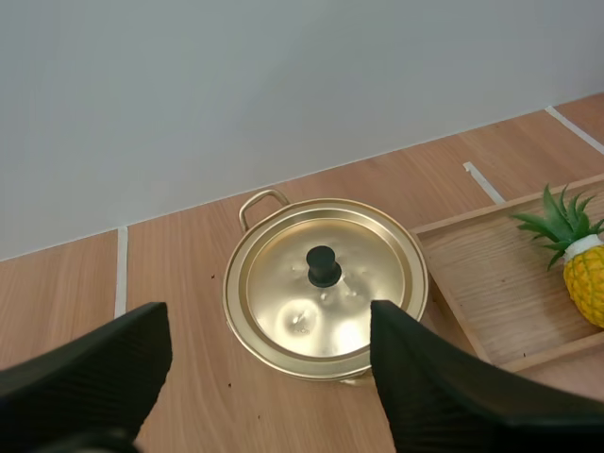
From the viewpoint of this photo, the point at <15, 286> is 0.43 m away.
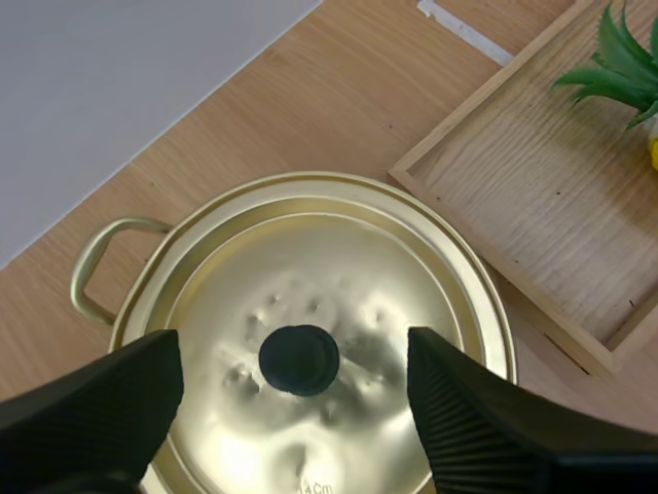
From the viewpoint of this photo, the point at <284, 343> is 0.14 m away.
